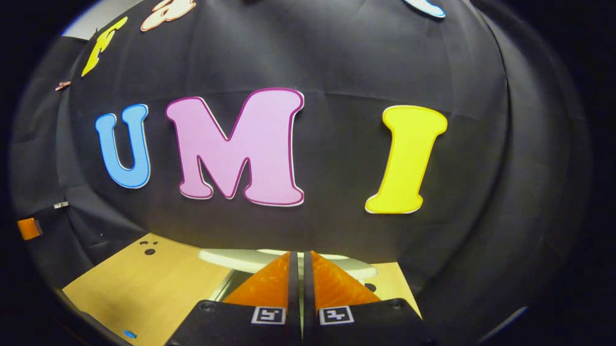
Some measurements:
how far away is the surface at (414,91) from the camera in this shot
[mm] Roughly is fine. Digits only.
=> 345
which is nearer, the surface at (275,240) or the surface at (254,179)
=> surface at (254,179)
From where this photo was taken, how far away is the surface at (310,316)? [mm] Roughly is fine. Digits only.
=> 64
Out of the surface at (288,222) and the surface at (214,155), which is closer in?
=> surface at (214,155)
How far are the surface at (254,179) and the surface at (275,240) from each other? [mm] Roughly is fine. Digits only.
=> 223
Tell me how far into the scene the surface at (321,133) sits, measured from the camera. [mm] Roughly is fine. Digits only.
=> 396
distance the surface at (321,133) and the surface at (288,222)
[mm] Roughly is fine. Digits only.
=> 268
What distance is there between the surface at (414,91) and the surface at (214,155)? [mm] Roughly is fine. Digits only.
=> 477
